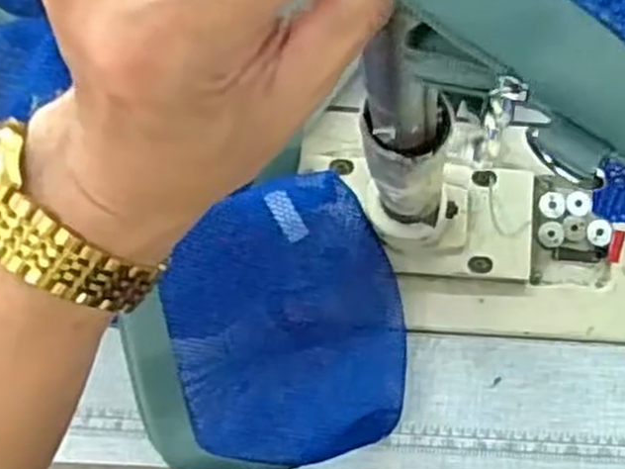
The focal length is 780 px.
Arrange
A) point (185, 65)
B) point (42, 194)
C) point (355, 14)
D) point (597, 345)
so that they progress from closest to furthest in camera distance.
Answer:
point (185, 65) < point (355, 14) < point (42, 194) < point (597, 345)

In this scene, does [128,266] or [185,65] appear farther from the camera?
[128,266]

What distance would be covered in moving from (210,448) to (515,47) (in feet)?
1.45

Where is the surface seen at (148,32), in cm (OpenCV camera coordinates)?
(-3.4, -4.4, 19.2)

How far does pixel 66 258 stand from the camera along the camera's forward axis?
0.27 metres

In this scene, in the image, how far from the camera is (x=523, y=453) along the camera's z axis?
0.59 meters

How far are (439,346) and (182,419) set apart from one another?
0.20m

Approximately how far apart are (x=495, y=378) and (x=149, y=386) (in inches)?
10.17

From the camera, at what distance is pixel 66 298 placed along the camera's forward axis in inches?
10.73

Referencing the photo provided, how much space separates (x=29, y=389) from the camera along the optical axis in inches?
11.23

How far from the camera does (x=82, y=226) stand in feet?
0.87

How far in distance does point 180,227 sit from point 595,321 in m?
0.43

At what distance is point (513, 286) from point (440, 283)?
0.06 metres

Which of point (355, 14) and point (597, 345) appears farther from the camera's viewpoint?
point (597, 345)

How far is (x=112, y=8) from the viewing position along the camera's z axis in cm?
19.7

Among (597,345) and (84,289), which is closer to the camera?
(84,289)

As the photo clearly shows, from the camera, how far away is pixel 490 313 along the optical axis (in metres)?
0.62

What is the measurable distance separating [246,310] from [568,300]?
25.4 centimetres

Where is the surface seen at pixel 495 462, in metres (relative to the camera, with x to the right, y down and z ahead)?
(0.145, 0.181, 0.597)

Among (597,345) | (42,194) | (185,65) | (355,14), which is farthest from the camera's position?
(597,345)

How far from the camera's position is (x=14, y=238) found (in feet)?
0.88

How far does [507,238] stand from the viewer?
0.62 meters

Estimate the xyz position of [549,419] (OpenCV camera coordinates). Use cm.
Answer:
(18.9, 14.8, 59.6)
